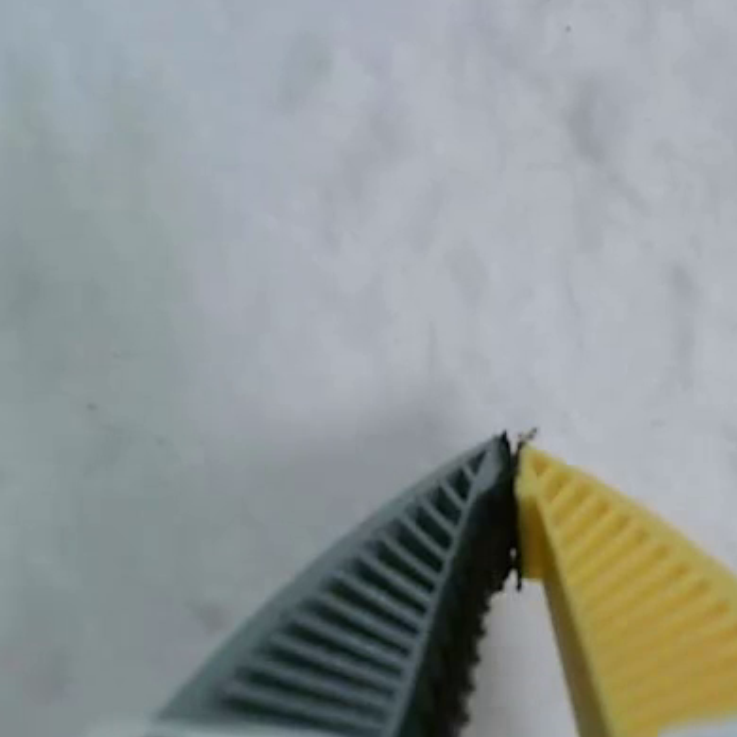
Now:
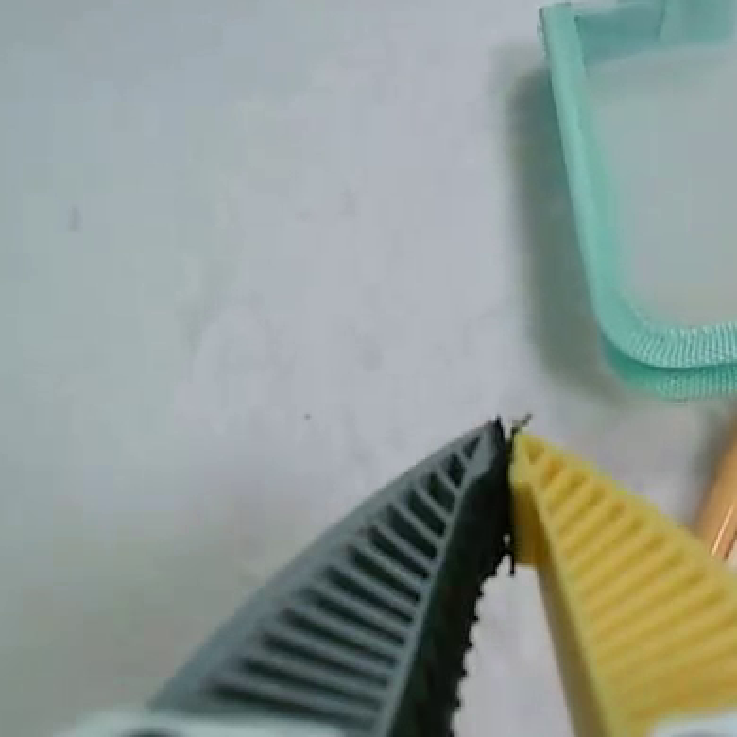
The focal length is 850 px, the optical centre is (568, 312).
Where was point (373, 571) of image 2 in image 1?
on the gripper
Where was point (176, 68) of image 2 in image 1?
out of view
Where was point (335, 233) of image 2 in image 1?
out of view
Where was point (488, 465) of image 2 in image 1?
on the gripper
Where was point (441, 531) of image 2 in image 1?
on the gripper
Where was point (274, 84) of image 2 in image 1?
out of view
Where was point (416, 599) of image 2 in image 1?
on the gripper
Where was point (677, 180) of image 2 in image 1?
out of view
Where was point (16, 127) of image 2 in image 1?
out of view
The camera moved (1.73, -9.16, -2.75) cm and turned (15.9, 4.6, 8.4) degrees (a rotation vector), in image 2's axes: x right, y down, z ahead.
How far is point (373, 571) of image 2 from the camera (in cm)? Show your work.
In image 1: it moves with the camera, so can't triangulate
Depth ≈ 10.1 cm
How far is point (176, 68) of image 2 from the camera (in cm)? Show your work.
In image 1: out of view, so can't triangulate
Depth ≈ 29.8 cm
